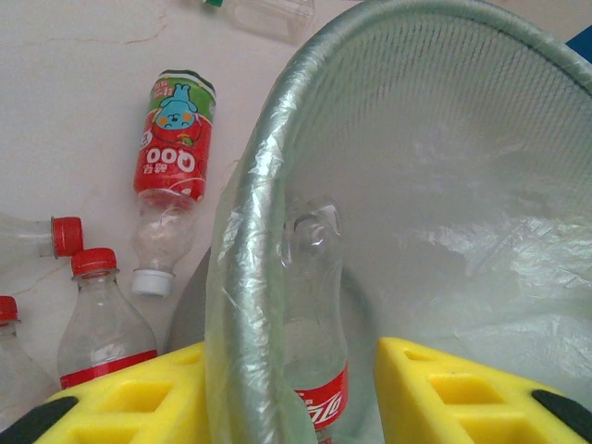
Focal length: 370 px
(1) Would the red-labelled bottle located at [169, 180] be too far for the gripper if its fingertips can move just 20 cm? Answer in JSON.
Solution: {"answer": true}
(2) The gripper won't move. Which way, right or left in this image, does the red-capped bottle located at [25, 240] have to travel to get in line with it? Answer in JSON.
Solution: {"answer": "right"}
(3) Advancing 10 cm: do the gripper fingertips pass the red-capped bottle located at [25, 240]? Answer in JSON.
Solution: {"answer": false}
